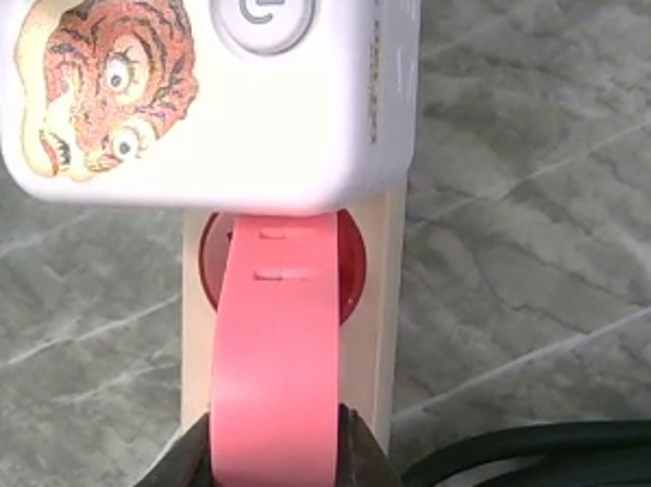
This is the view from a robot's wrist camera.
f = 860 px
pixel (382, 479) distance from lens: 4.3 inches.
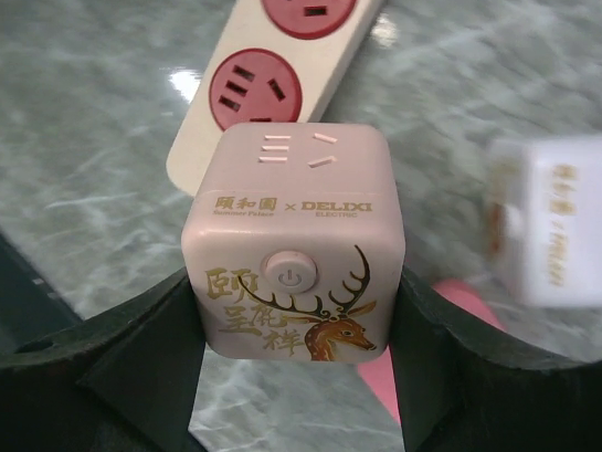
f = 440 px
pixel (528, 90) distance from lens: 7.0 inches.
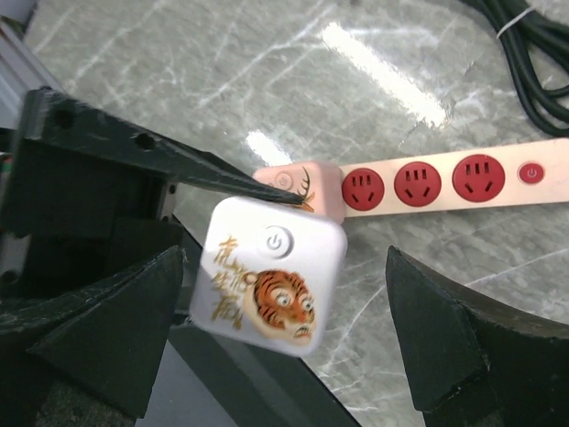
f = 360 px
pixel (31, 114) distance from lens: 5.8 inches.
